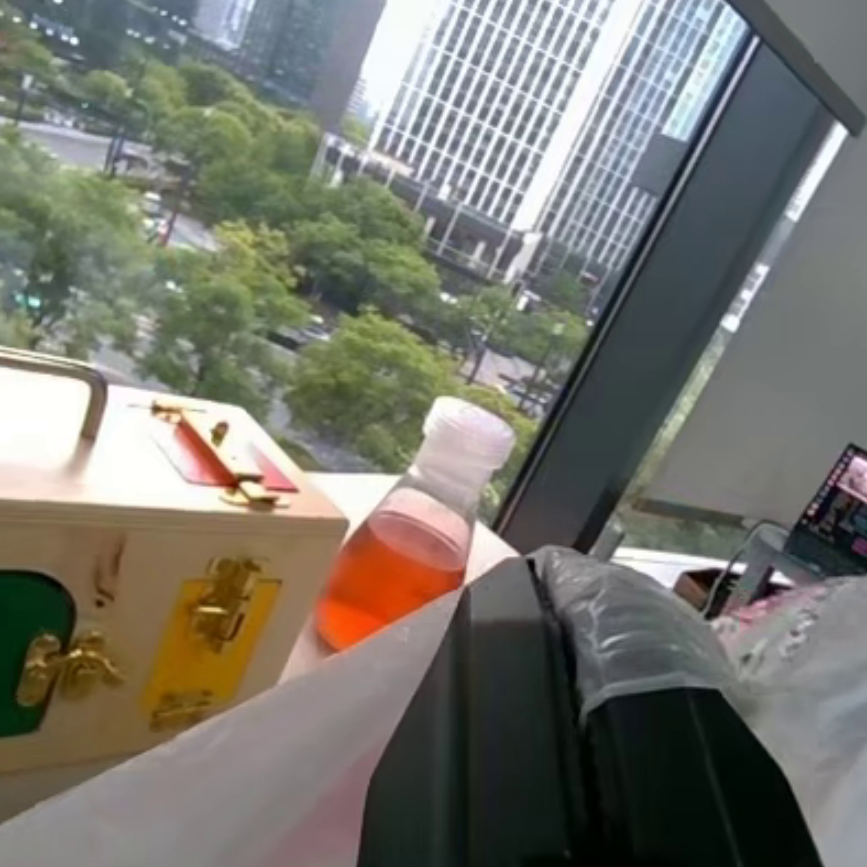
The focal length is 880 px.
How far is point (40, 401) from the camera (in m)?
0.334
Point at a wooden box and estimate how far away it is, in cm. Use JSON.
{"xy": [29, 564], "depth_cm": 28.3}
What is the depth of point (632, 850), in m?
0.059
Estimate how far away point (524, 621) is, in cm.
7.8
